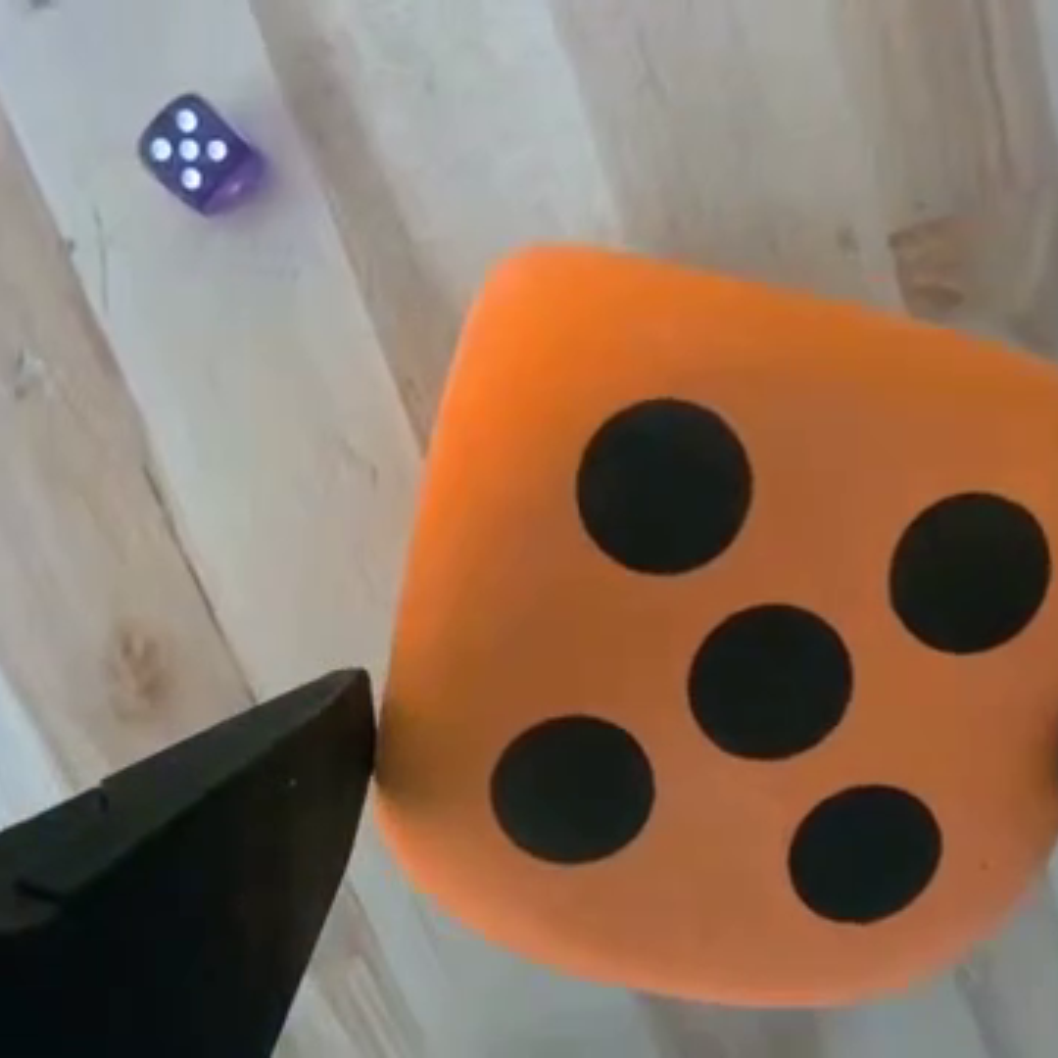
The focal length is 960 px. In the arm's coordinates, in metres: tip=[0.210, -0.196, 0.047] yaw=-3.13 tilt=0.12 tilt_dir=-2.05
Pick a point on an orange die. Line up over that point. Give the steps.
Orange die: pixel (765, 606)
Where the gripper would land: (721, 703)
Gap right in the picture: about 0.002 m
Gap up in the picture: about 0.017 m
Picture right, in the arm's axes = (cos(yaw), sin(yaw)) = (cos(-3.13), sin(-3.13)) = (-1.000, -0.012)
Picture up, in the arm's axes = (-sin(yaw), cos(yaw)) = (0.012, -1.000)
Move = gap right * picture right + gap up * picture up = 0.002 * (-1.000, -0.012) + 0.017 * (0.012, -1.000) = (-0.002, -0.017) m
Target = tip + move = (0.210, -0.196) + (-0.002, -0.017) = (0.208, -0.213) m
Length of the move = sqrt((-0.002)^2 + (-0.017)^2) = 0.017 m
Already lined up (within 0.02 m)? 0.017 < 0.02, so yes
